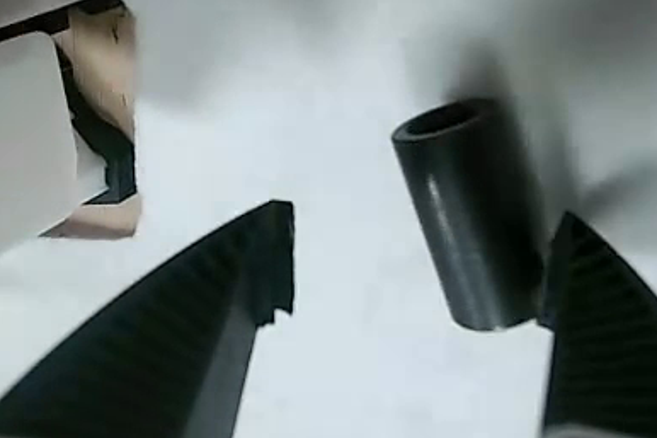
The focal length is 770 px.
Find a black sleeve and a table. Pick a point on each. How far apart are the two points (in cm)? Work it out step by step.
Black sleeve: pixel (468, 213), depth ≈ 12.8 cm
Table: pixel (358, 392), depth ≈ 17.7 cm
Gap in the image plane ≈ 5.0 cm
Depth gap = 17.7 - 12.8 = 4.9 cm
Total distance = sqrt(gap in the image plane^2 + depth gap^2) = sqrt(5.0^2 + 4.9^2) = 7.0 cm
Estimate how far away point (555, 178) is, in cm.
12.7
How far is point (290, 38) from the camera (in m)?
0.149
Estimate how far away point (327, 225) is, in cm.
16.2
